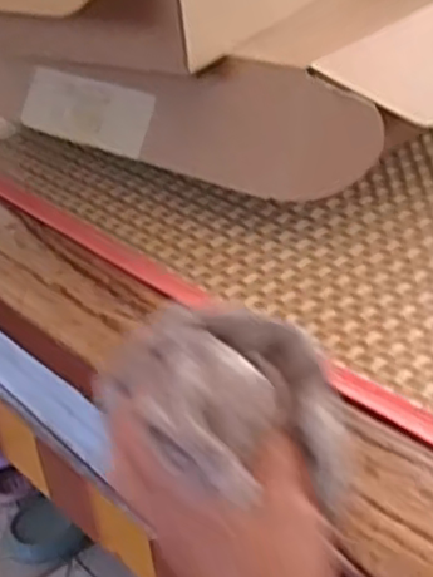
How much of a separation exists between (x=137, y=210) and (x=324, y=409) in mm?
283

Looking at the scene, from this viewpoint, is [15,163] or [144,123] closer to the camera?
[144,123]

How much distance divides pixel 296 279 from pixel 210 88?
0.154 m

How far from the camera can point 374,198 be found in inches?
22.50

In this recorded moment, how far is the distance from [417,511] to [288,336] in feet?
0.326

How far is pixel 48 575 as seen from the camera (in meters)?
1.090

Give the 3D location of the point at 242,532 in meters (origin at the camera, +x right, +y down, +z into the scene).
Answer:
(0.010, 0.098, 0.323)

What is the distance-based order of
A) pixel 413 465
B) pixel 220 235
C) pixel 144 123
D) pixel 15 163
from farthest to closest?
pixel 15 163, pixel 144 123, pixel 220 235, pixel 413 465

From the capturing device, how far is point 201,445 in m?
0.326

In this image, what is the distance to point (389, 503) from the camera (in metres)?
0.343

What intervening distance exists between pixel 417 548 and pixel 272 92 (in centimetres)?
32.7

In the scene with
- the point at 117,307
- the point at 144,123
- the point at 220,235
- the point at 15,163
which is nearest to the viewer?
the point at 117,307

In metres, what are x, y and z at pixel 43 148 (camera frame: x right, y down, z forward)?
(-0.144, -0.115, 0.716)

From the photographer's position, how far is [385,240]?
0.529 m

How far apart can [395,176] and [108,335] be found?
0.251 m

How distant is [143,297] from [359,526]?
21.6cm

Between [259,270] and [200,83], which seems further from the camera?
[200,83]

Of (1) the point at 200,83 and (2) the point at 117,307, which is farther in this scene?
(1) the point at 200,83

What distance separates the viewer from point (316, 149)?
21.08 inches

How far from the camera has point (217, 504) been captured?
0.329 metres

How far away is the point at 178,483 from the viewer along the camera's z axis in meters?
0.335

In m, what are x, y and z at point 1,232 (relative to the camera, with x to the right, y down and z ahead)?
(-0.148, -0.037, 0.589)

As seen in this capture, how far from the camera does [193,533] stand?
0.333 meters
